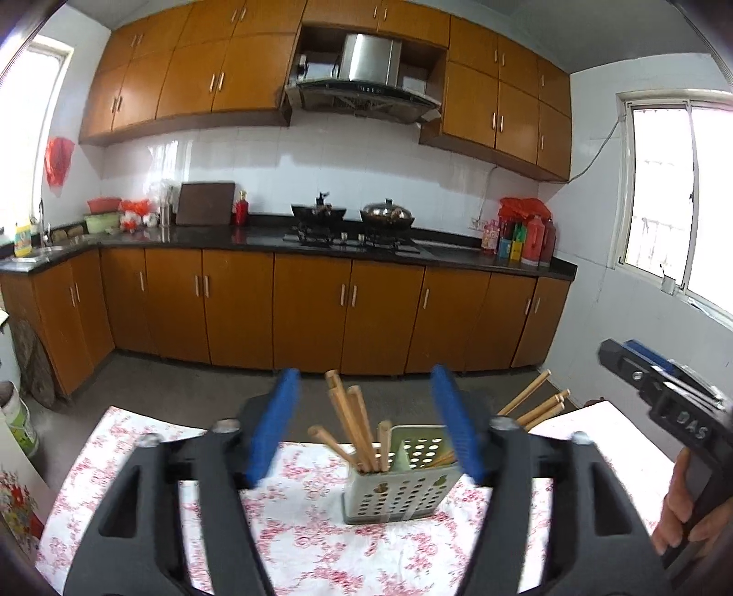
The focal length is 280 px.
Q: What's the z-distance of the pale perforated utensil holder at x=403, y=477 from the camera, in millimeters?
A: 238 millimetres
Q: Which is further off, pixel x=571, y=467 or the floral tablecloth at x=312, y=532?
A: the floral tablecloth at x=312, y=532
Q: Going by depth from the camera, is pixel x=330, y=190 the nearer one relative to pixel x=336, y=212?
A: no
Q: Check which of pixel x=153, y=197 and pixel x=433, y=427 is farther from the camera.
A: pixel x=153, y=197
